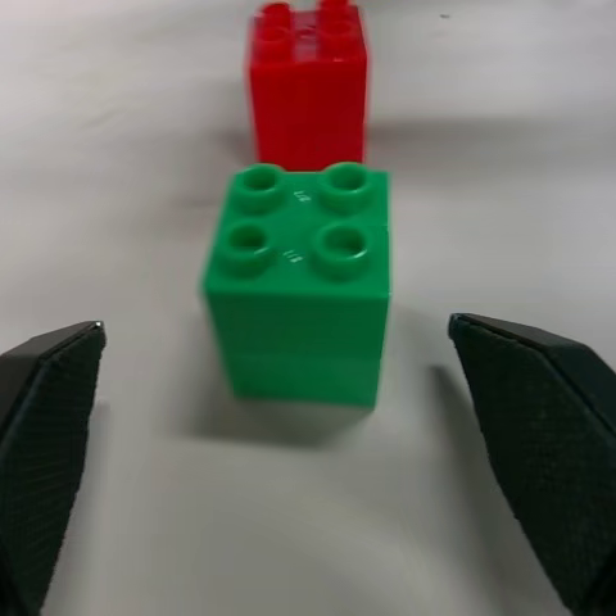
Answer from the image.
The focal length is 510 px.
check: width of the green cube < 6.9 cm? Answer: Yes
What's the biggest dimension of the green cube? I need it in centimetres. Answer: 4.5 cm
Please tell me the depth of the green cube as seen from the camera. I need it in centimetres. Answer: 8.6 cm
